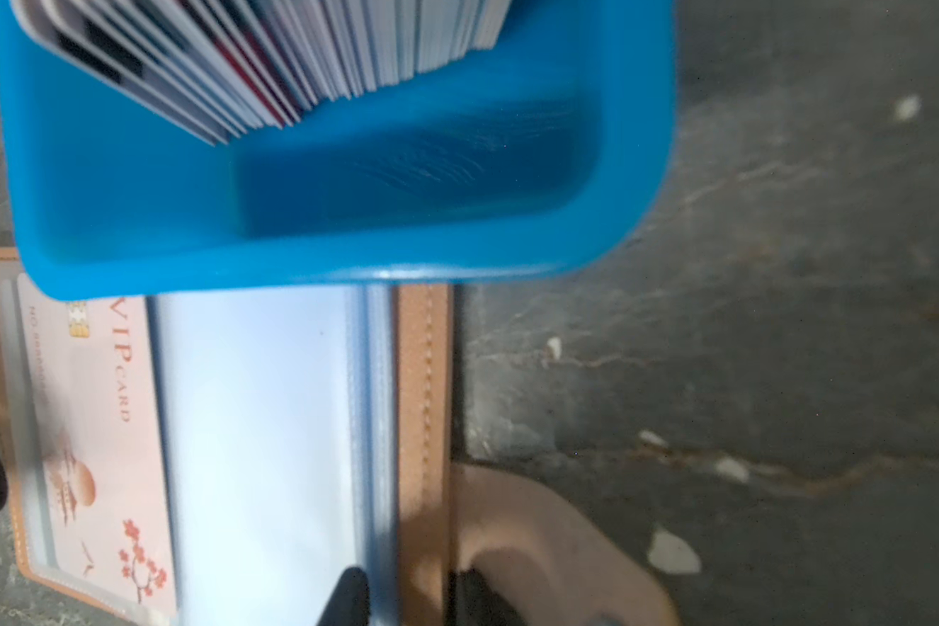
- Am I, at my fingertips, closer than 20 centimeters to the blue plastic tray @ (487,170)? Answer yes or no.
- Yes
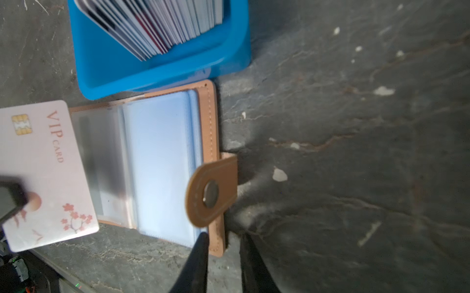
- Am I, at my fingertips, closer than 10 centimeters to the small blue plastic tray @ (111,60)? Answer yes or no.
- No
